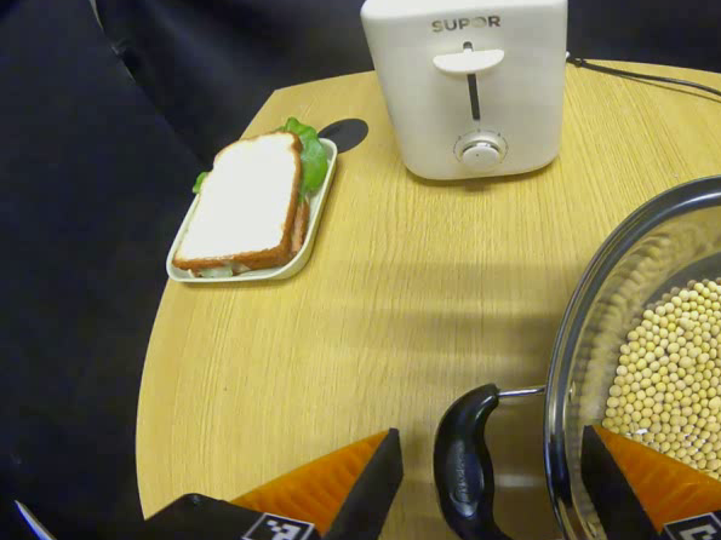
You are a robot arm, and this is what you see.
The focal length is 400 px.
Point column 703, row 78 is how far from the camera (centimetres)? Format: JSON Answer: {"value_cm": 25.0}
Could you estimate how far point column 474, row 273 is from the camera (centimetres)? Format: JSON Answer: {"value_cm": 21.1}
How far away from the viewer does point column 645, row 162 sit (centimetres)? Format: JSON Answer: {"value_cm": 21.6}
